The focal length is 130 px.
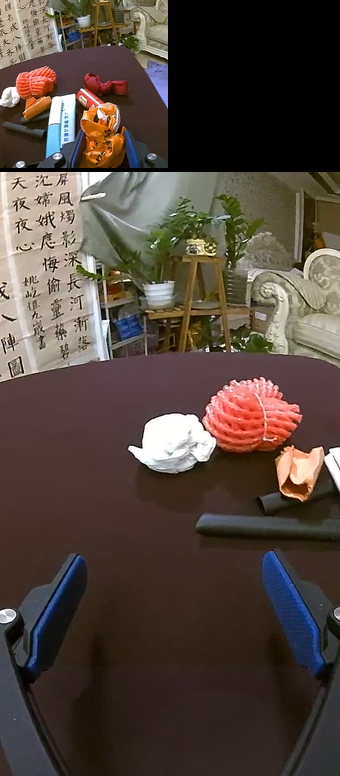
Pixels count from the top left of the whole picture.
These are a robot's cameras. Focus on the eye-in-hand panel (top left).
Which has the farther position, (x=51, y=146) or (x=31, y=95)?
(x=31, y=95)

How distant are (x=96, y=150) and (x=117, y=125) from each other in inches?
1.14

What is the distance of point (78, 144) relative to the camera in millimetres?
87

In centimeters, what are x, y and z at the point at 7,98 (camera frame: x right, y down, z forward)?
(-14.8, 2.2, 21.0)

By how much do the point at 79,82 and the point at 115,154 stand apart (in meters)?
0.176

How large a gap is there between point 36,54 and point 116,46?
0.979 m

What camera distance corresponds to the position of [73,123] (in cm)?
15.5

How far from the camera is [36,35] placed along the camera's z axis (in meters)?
1.087

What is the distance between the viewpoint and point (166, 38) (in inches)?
46.48

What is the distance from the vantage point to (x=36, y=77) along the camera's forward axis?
213mm

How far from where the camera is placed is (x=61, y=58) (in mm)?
365

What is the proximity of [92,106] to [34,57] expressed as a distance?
115.2 centimetres

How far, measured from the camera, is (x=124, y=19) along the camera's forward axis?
4.298 feet

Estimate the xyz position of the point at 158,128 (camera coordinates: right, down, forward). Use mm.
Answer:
(95, 56, 135)

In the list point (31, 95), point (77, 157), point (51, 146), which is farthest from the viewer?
point (31, 95)

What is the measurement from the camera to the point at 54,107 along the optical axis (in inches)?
6.82

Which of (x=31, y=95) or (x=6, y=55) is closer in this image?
(x=31, y=95)
